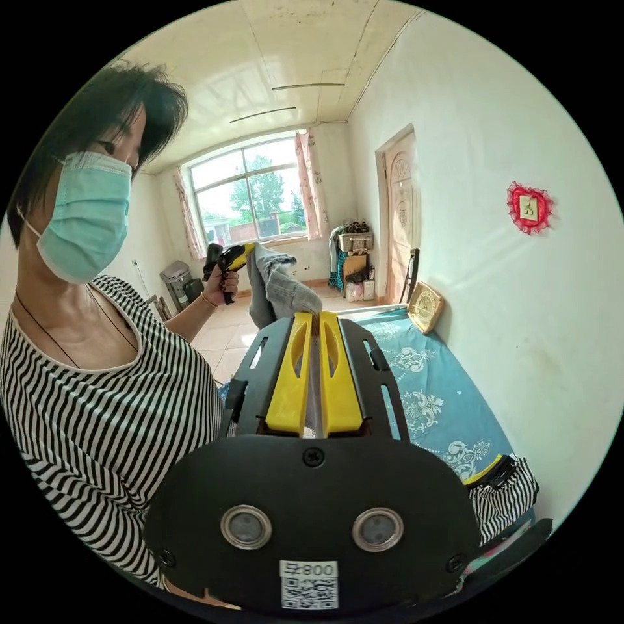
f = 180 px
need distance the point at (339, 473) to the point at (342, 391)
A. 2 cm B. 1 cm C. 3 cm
C
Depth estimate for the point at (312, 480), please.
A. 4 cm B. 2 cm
A
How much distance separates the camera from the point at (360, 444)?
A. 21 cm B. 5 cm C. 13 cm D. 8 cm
B
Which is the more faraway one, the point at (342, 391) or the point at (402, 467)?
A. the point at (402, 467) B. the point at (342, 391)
B
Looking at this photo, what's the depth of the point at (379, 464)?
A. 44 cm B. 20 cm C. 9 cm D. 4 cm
D
